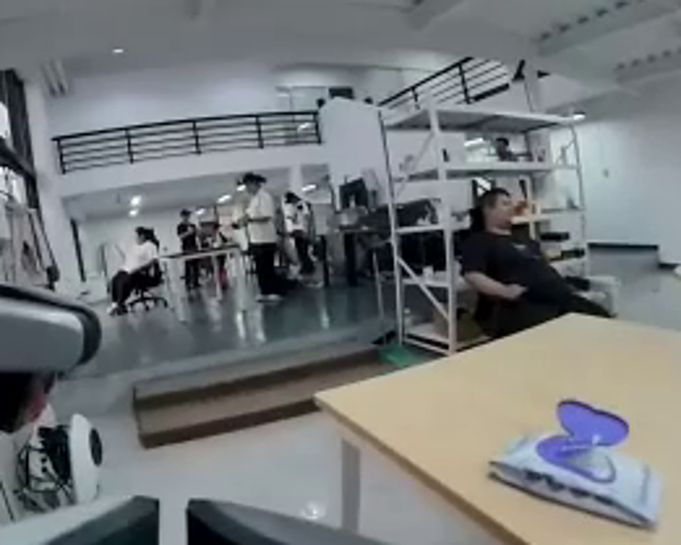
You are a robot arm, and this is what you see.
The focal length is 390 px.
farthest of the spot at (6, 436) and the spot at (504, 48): spot at (504, 48)
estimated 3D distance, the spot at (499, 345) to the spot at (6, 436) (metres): 1.91
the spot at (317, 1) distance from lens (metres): 3.08
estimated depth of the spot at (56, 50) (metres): 2.07
